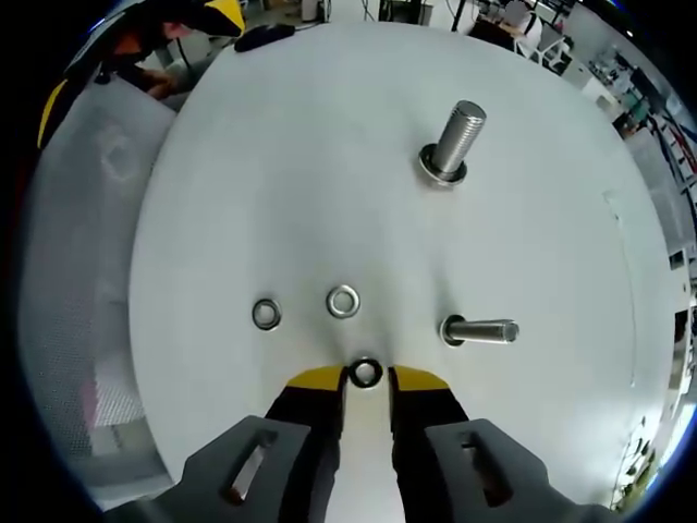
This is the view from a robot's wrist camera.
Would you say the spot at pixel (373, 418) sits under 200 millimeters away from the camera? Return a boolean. True
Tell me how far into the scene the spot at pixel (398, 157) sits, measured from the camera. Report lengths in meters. About 0.156 meters
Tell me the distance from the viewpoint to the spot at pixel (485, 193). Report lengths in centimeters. About 15.2 centimeters
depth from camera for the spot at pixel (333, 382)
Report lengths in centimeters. About 8.8 centimeters
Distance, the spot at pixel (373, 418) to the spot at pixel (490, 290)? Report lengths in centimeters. About 10.8 centimeters
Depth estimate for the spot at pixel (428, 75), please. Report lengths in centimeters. About 19.6 centimeters
